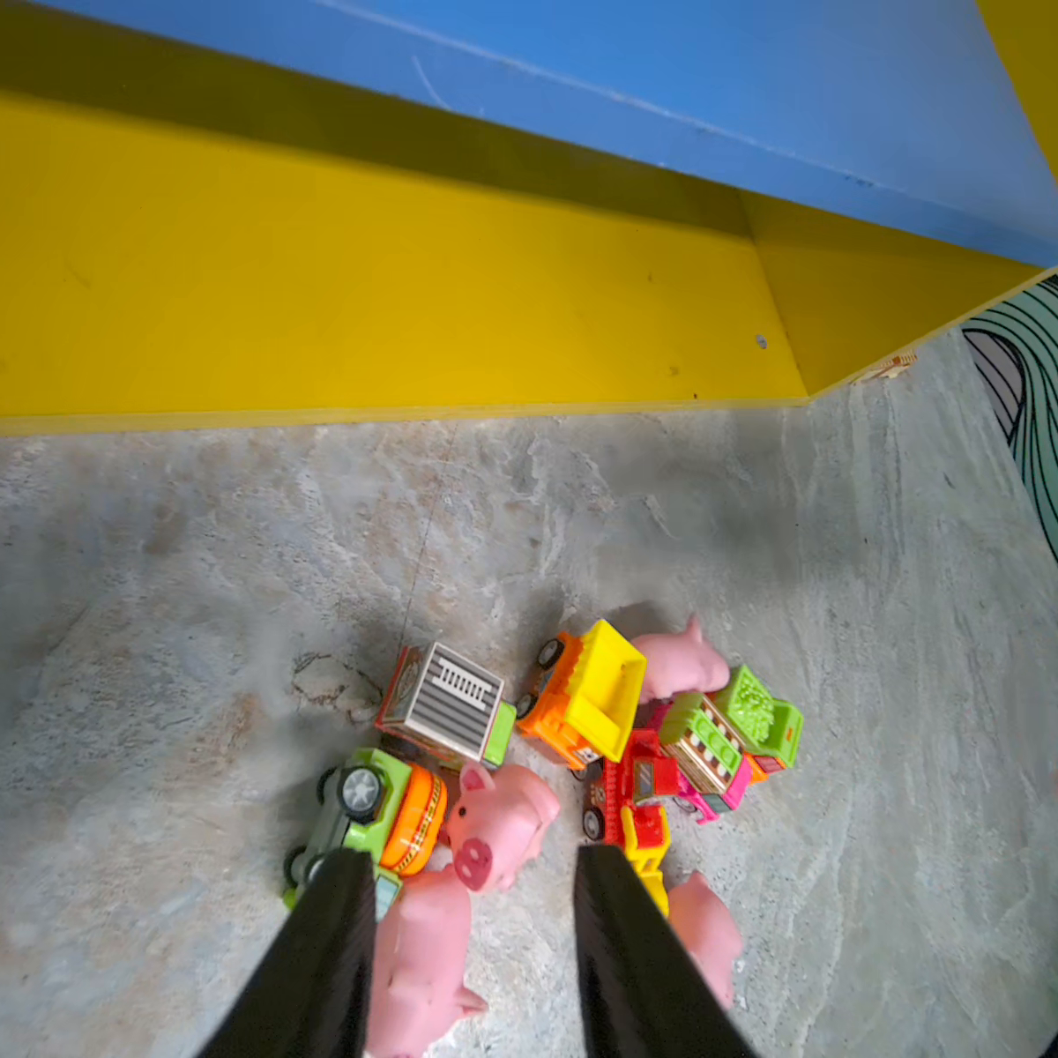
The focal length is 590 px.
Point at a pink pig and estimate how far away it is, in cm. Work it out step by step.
Location: (505, 809)
Opposite edges: (450, 815), (540, 841)
Size in pixels = sqrt((540 - 450)^2 + (841 - 815)^2) = 94 px
True size ≈ 3.0 cm
Distance from the camera = focal length * true size / size in pixels = 590 * 3.0 / 94 = 18.8 cm
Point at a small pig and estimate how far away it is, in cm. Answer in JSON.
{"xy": [423, 997], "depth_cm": 17.1}
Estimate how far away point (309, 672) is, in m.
0.204
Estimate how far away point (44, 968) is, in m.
0.157
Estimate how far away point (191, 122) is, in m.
0.221
